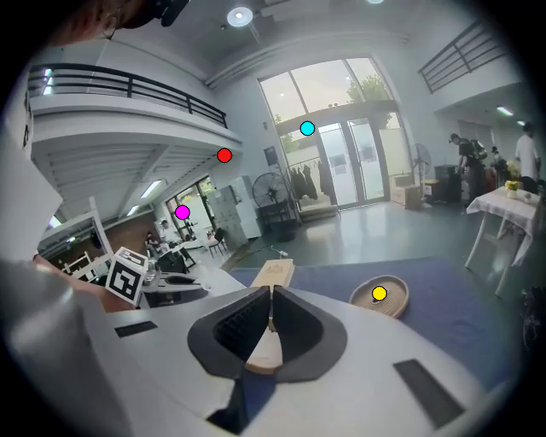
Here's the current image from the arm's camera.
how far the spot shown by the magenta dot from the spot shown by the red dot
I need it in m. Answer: 3.03
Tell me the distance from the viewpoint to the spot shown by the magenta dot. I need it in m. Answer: 4.52
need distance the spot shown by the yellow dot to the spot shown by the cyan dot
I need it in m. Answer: 3.63
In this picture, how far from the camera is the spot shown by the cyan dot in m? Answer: 2.79
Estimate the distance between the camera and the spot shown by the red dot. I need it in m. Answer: 3.16
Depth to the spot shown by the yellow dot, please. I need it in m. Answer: 0.32
